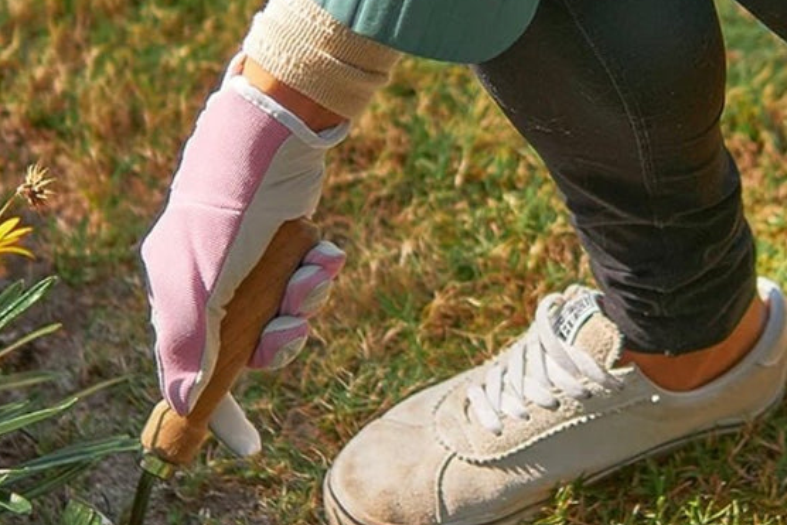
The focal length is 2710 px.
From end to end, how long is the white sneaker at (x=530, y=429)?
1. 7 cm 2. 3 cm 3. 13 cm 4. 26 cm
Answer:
4
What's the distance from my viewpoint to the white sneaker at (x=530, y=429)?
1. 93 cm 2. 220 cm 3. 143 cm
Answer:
3
